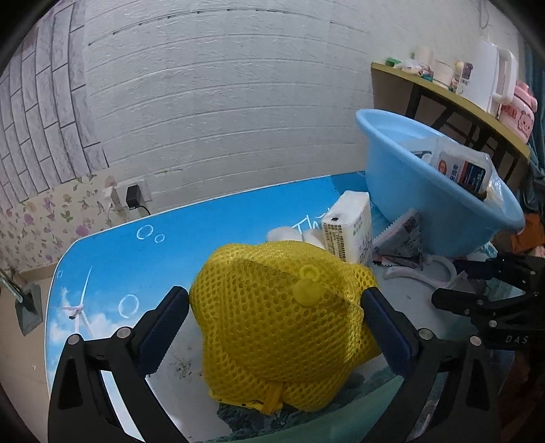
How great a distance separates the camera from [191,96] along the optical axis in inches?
17.79

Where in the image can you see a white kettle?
(494, 75)

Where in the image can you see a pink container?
[521, 109]

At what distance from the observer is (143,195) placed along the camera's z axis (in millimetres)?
603

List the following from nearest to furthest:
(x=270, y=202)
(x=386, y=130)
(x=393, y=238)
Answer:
(x=393, y=238) < (x=270, y=202) < (x=386, y=130)

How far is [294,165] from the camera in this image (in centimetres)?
74.6

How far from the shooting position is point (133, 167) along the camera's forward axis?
1.709 ft

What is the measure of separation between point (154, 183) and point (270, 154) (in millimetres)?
401

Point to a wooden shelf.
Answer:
(443,92)

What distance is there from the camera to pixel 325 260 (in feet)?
0.322

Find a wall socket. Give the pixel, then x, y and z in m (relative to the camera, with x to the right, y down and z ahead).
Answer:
(146,191), at (-0.425, -0.122, 0.598)

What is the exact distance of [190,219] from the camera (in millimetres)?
202

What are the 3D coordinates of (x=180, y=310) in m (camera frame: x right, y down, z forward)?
(-0.047, 0.042, 0.092)

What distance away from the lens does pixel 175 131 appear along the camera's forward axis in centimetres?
50.6

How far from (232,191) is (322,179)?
519 millimetres

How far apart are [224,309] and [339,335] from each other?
5.2 centimetres

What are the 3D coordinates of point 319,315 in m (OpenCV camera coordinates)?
(0.019, 0.037, 0.080)

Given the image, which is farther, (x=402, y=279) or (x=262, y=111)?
(x=262, y=111)

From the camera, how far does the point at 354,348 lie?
0.082 meters

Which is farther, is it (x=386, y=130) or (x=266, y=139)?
(x=266, y=139)

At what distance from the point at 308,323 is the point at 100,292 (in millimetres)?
180
